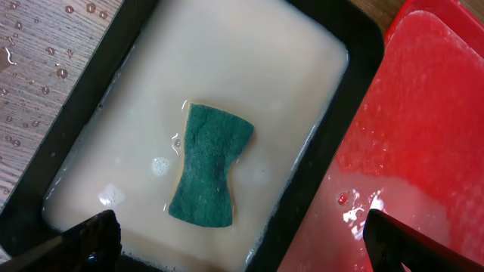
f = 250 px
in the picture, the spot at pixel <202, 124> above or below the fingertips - Above.
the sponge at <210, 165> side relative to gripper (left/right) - Left.
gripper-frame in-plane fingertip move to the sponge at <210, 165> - 0.026 m left / 0.036 m down.
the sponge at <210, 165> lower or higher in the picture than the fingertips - Higher.
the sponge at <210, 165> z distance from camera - 0.198 m.
